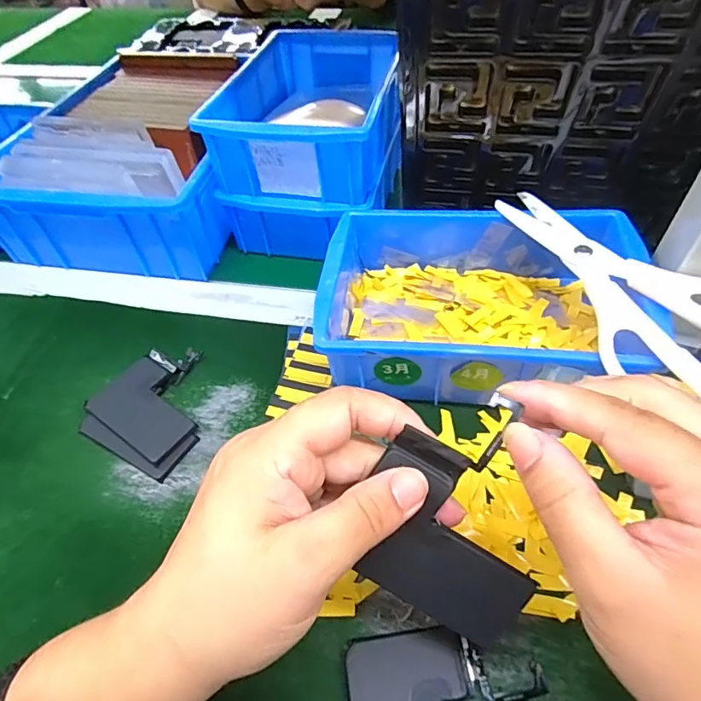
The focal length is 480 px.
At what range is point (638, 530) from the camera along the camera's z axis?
0.14 m

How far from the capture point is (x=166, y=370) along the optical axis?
0.34 meters

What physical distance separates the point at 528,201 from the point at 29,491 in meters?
0.38

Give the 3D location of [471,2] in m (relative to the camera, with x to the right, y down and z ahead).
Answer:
(0.062, -0.179, 0.246)

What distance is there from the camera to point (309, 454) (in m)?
0.16

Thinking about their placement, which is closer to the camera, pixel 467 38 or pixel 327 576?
pixel 327 576

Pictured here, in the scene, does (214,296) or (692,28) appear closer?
(692,28)

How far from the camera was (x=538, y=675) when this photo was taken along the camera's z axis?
0.22 metres

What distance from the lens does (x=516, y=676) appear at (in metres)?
0.22

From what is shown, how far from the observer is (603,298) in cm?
26.9

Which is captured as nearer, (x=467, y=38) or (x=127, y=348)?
(x=467, y=38)

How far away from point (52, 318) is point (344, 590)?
321 millimetres

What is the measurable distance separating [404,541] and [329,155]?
265 mm

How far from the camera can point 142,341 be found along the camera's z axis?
0.37 metres

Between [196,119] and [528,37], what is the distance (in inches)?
8.76

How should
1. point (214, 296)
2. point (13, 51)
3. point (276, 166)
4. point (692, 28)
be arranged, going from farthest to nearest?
point (13, 51) > point (214, 296) > point (276, 166) > point (692, 28)

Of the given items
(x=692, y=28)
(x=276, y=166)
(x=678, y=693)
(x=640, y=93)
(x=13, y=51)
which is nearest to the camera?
(x=678, y=693)

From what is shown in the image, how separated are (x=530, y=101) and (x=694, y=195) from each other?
0.11 m

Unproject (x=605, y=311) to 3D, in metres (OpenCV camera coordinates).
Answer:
(0.141, -0.021, 0.264)

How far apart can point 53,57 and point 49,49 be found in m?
0.01

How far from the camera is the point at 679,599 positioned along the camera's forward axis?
0.13m

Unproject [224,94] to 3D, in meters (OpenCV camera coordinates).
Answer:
(-0.099, -0.202, 0.377)

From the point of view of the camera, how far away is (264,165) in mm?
358
